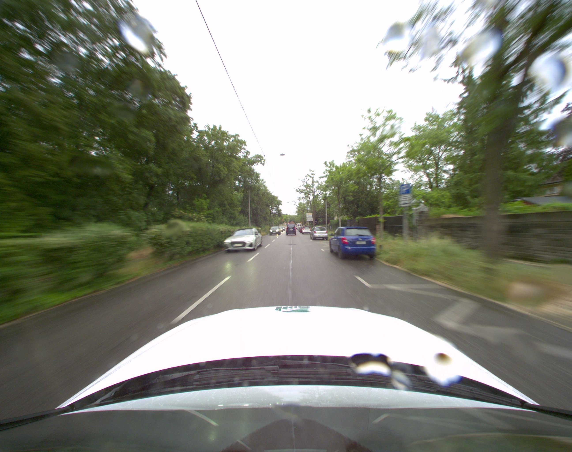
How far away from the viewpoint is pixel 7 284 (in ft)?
12.9

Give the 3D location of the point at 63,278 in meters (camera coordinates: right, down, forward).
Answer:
(-5.36, 1.25, 5.08)

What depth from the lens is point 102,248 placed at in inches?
227

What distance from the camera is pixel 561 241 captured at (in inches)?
257

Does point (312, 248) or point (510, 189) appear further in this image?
point (510, 189)

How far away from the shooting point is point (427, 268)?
21.1ft

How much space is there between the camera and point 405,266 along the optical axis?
7.10 meters

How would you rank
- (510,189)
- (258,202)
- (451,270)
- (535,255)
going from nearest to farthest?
(451,270) → (535,255) → (510,189) → (258,202)

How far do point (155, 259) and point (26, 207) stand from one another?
24.7 ft

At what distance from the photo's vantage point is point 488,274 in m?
4.73

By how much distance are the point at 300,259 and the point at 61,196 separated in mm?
14249

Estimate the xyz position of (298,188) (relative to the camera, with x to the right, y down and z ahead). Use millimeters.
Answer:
(1935, -8182, 49319)

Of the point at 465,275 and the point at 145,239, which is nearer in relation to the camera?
the point at 465,275

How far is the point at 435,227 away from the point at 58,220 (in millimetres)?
21669

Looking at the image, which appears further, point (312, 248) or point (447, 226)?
point (312, 248)

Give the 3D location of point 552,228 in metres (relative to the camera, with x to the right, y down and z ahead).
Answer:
(8.28, 0.12, 6.74)

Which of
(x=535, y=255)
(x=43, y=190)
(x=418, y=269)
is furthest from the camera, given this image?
(x=43, y=190)

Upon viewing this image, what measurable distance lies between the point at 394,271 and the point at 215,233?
1082 centimetres

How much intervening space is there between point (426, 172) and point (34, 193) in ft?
115

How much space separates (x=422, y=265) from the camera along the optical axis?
21.8 ft

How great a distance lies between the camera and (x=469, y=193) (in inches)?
768

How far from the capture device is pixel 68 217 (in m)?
13.2

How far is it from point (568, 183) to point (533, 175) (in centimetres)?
335
